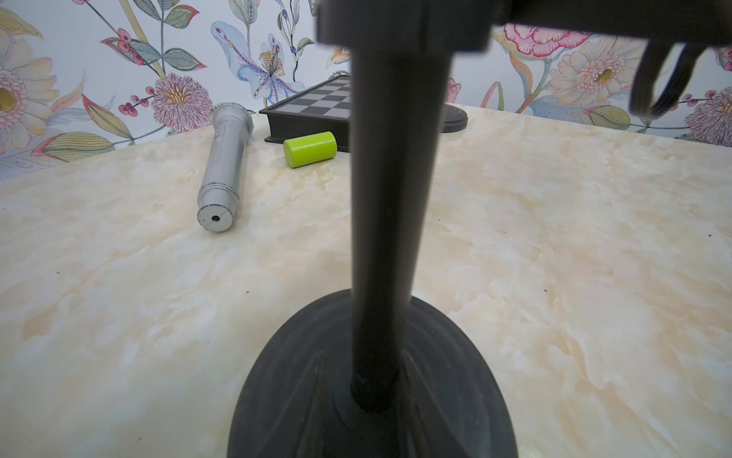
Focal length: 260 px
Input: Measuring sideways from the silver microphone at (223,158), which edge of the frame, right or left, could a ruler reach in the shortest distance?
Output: left
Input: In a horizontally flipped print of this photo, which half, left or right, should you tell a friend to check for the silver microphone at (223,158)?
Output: right
